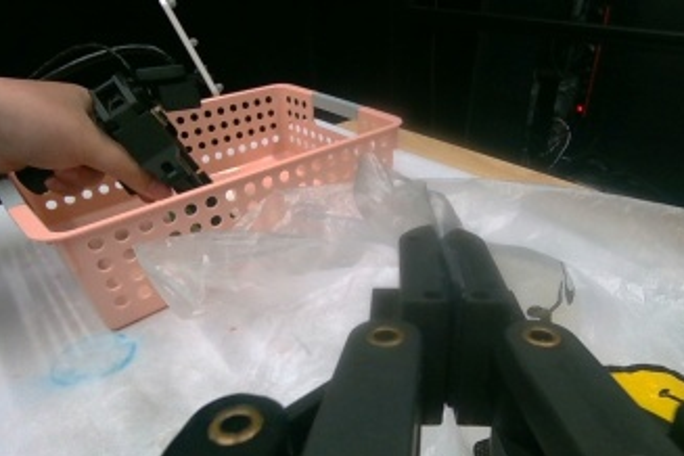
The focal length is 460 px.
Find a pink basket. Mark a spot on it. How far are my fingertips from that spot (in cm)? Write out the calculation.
Where the fingertips would meet: at (436, 277), depth ≈ 11.2 cm
Pink basket: at (258, 141), depth ≈ 54.2 cm
Ahead = object depth - fingertip depth = 54.2 - 11.2 = 43.0 cm
Right of the fingertips ≈ -17.9 cm
Down from the fingertips ≈ -13.7 cm
Total distance = sqrt(ahead^2 + right^2 + down^2) = sqrt(43.0^2 + (-17.9)^2 + (-13.7)^2) = 48.5 cm
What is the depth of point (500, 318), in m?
0.079
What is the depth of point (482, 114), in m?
1.561
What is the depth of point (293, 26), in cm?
120.1
